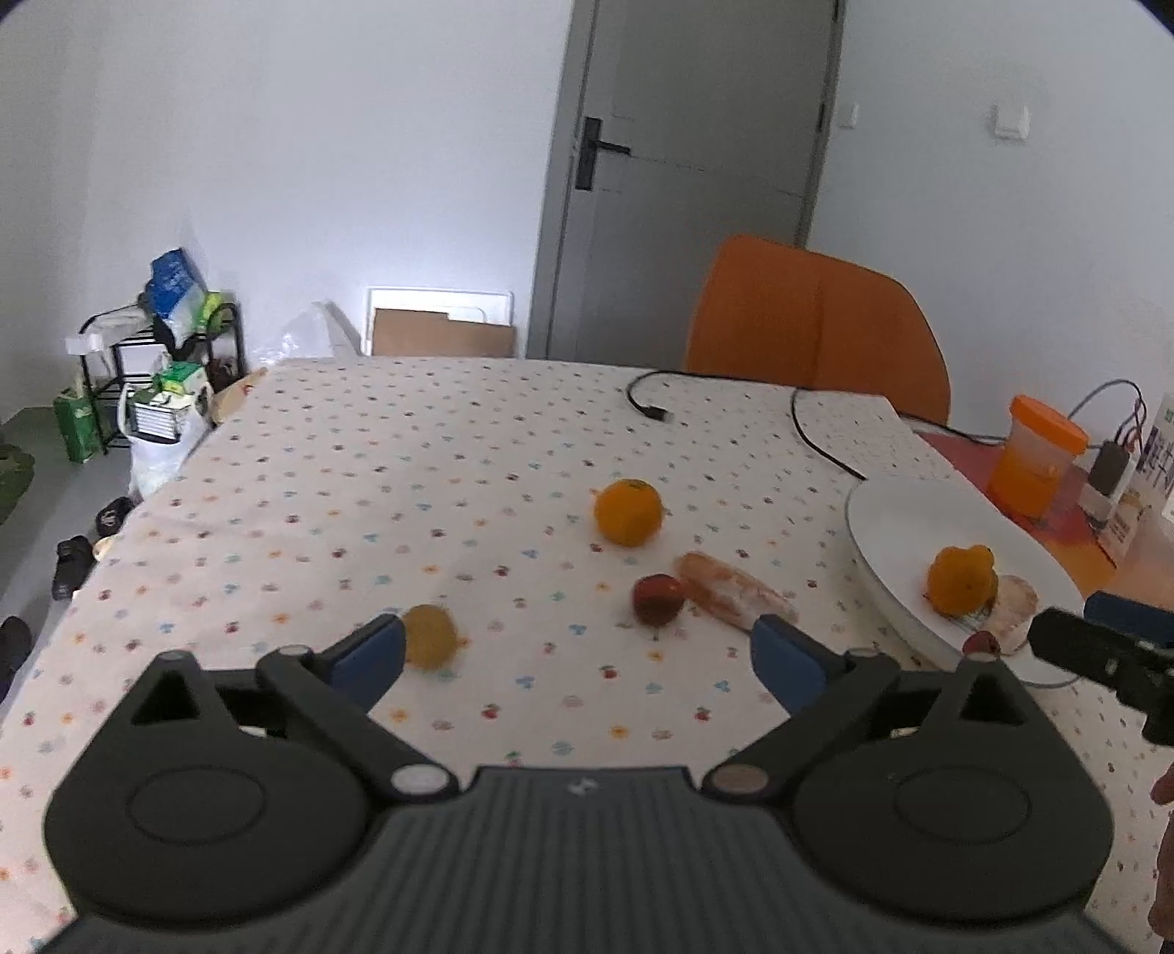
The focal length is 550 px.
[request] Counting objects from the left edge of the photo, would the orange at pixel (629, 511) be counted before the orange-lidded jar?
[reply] Yes.
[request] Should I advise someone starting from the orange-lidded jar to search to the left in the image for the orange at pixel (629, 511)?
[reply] Yes.
